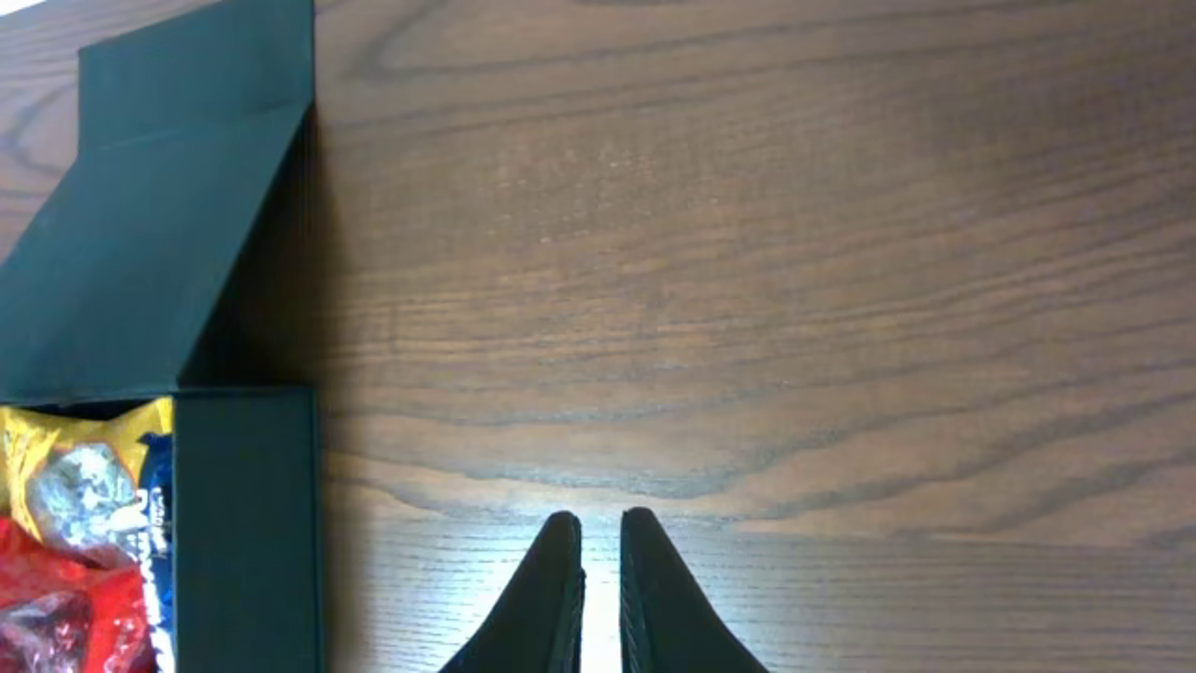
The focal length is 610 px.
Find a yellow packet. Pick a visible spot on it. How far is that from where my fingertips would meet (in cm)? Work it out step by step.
Where the fingertips would meet: at (591, 556), depth ≈ 9.5 cm
Yellow packet: at (71, 470), depth ≈ 30.8 cm
Ahead = object depth − fingertip depth = 30.8 − 9.5 = 21.3 cm
Right of the fingertips ≈ -26.7 cm
Down from the fingertips ≈ 3.5 cm
Total distance = √(ahead² + right² + down²) = √(21.3² + (-26.7)² + 3.5²) = 34.3 cm
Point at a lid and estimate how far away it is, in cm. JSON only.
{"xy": [197, 83], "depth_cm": 37.2}
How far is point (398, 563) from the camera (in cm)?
30.9
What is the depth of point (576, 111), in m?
0.291
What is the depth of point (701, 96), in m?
0.271
